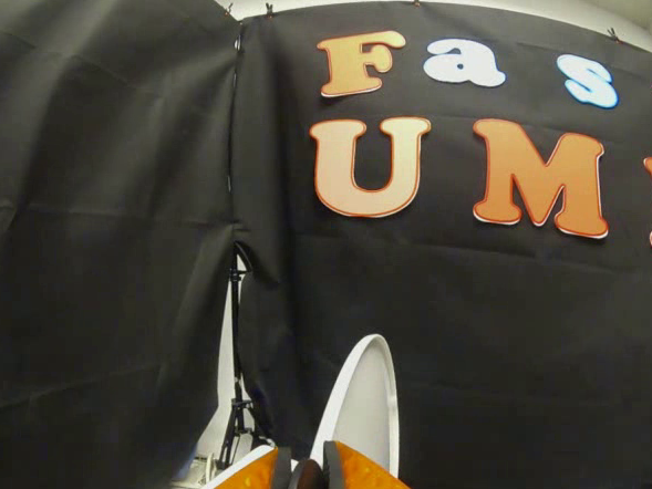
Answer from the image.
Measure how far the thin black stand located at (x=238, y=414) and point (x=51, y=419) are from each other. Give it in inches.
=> 32.8 inches
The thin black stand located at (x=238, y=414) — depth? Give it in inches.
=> 48.3 inches
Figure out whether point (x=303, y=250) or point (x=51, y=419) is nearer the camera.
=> point (x=51, y=419)
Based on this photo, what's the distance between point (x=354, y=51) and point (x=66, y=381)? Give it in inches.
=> 52.5 inches
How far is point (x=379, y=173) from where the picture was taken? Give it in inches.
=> 38.7 inches
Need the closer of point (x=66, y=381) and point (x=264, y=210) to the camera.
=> point (x=66, y=381)
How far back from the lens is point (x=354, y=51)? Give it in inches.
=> 39.6 inches
